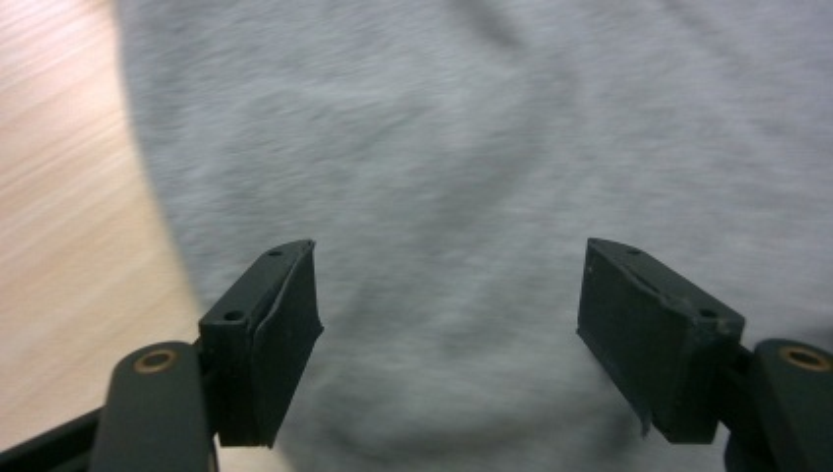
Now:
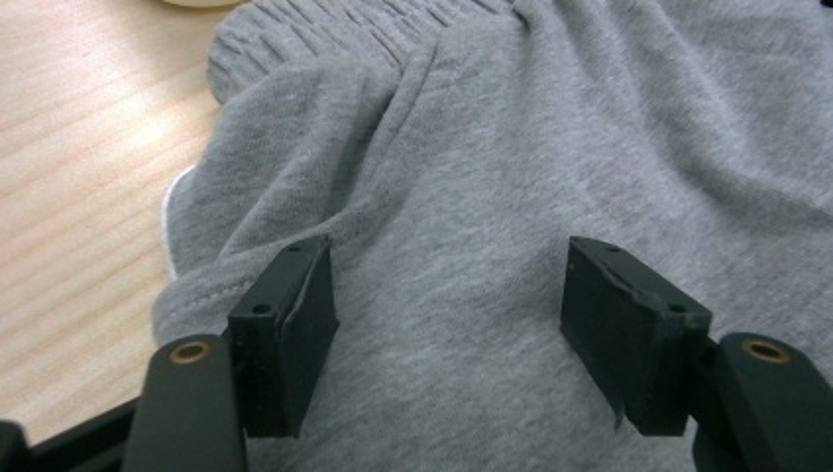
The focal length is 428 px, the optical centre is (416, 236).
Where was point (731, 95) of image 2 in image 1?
out of view
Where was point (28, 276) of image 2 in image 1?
out of view
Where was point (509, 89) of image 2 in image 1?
out of view
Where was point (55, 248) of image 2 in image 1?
out of view
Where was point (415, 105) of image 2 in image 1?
out of view
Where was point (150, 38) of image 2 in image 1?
out of view
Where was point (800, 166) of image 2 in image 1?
out of view
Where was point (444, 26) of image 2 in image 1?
out of view
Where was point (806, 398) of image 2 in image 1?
on the gripper
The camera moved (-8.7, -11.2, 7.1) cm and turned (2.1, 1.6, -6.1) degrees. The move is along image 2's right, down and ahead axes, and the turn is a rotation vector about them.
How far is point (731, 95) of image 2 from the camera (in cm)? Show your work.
Same point in image 1: out of view, so can't triangulate
Depth ≈ 14.2 cm
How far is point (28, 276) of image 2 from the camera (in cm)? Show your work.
Same point in image 1: out of view, so can't triangulate
Depth ≈ 10.9 cm
